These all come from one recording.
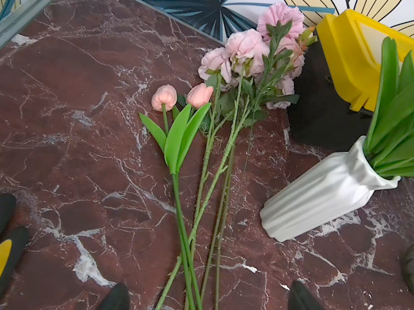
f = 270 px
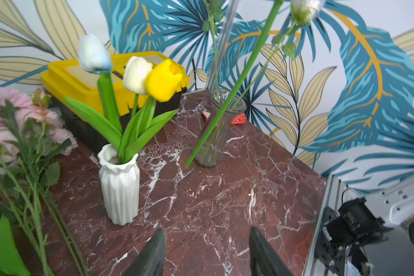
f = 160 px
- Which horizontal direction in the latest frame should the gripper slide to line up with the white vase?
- Left
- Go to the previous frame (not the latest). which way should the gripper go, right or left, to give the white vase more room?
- Left
